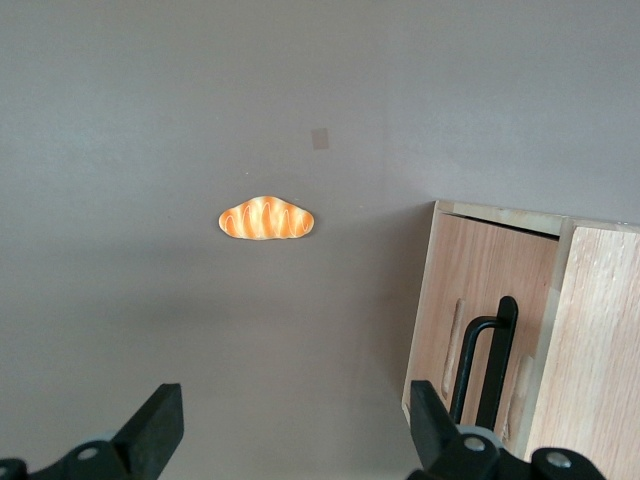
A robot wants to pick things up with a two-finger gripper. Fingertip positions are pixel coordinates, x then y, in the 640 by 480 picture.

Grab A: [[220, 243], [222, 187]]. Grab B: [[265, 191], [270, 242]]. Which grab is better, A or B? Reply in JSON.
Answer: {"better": "B", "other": "slips"}

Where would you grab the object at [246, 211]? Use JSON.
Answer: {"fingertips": [[267, 189], [268, 243]]}

